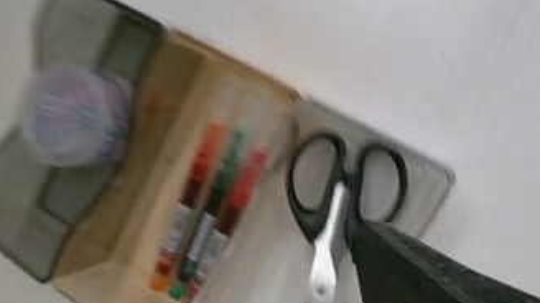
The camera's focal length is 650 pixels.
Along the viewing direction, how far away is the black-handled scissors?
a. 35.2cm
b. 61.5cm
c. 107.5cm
a
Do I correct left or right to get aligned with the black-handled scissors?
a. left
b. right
b
